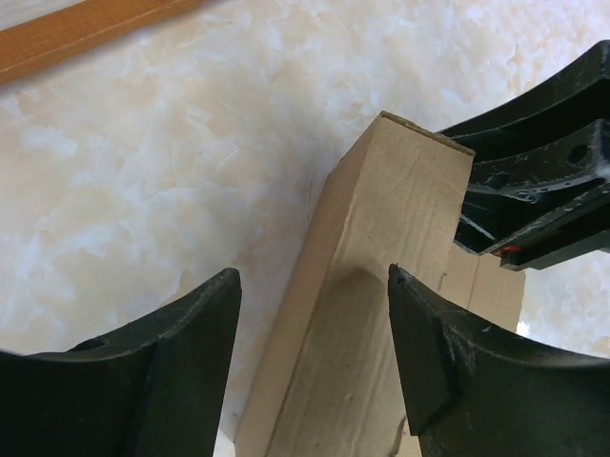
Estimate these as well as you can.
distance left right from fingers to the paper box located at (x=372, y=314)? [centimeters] Right by 2.4 cm
